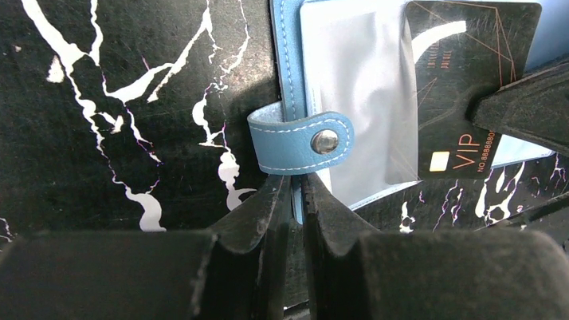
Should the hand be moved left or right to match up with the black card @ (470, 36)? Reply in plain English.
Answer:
From what I can see, right.
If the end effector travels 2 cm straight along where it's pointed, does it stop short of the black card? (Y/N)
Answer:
Y
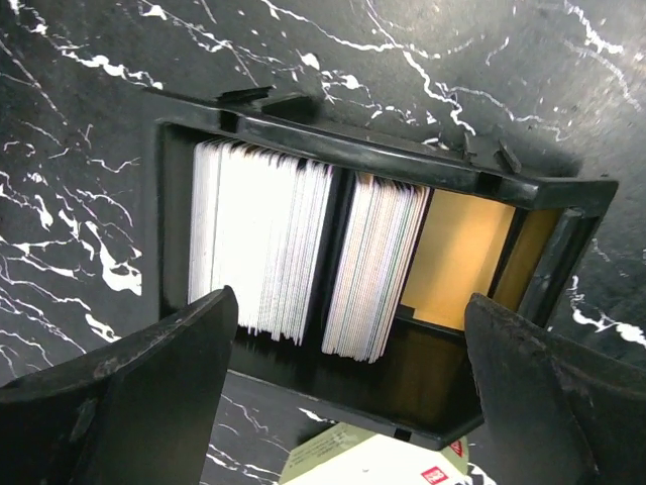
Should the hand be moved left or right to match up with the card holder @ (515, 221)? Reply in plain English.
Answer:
From what I can see, right.
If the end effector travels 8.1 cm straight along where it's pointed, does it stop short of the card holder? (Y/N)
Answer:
N
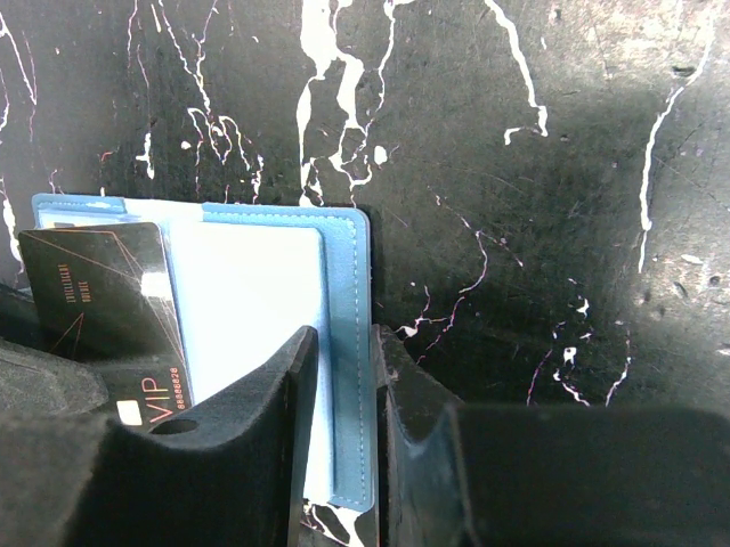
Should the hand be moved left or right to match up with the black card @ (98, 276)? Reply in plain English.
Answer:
From what I can see, left.
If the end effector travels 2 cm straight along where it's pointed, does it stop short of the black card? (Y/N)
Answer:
Y
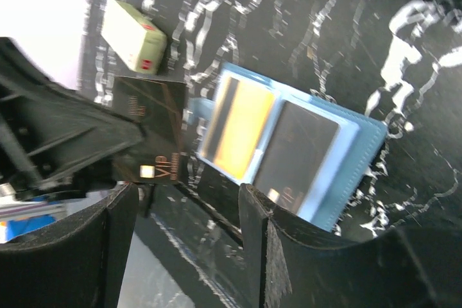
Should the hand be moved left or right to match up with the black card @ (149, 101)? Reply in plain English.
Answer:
From what I can see, left.
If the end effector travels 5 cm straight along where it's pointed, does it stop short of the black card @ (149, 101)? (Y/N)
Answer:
Y
